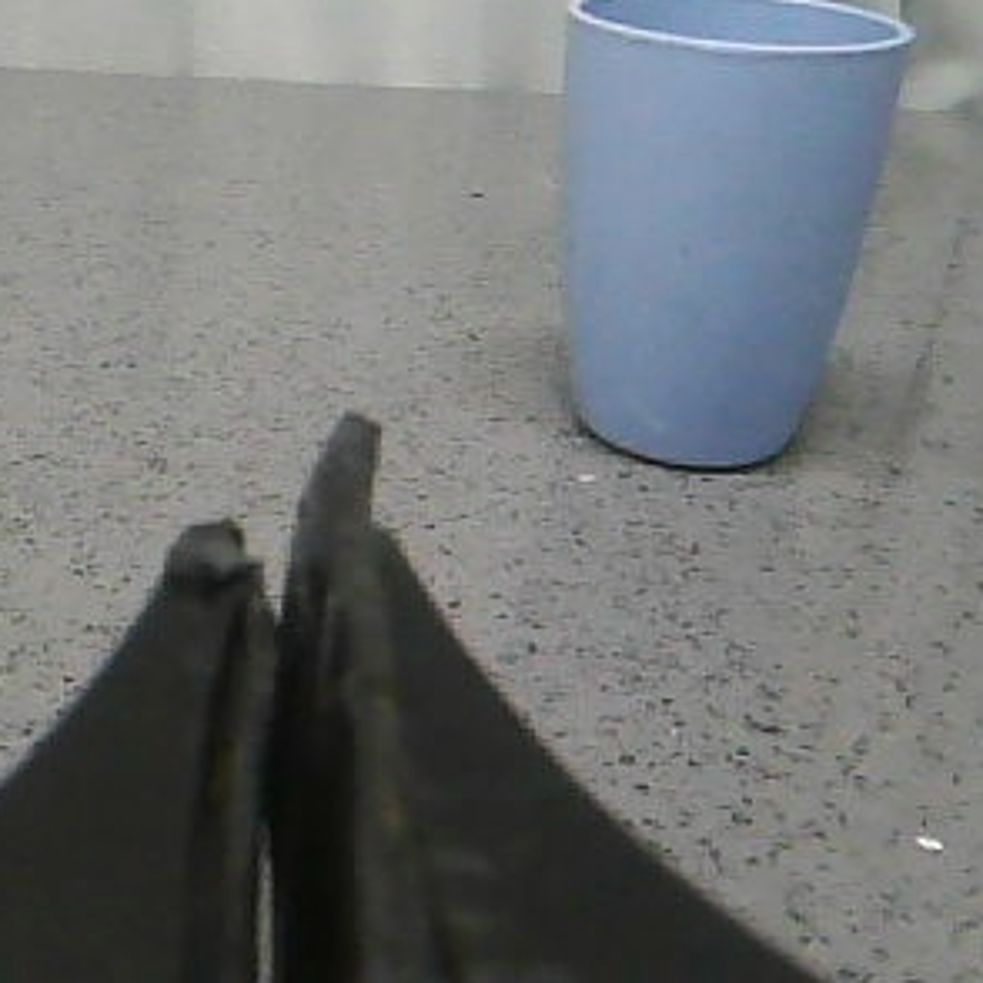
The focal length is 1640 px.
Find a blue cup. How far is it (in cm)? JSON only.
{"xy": [733, 222], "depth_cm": 36.5}
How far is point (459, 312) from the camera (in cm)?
49.7
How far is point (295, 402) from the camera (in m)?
0.424
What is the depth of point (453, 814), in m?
0.080
